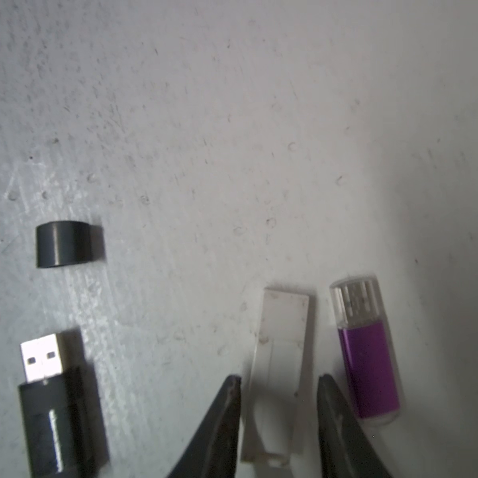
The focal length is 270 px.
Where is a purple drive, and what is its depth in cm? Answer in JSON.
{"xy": [357, 301], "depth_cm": 10.3}
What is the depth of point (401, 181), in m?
0.117
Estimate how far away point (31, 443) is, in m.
0.087
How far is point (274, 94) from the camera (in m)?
0.116
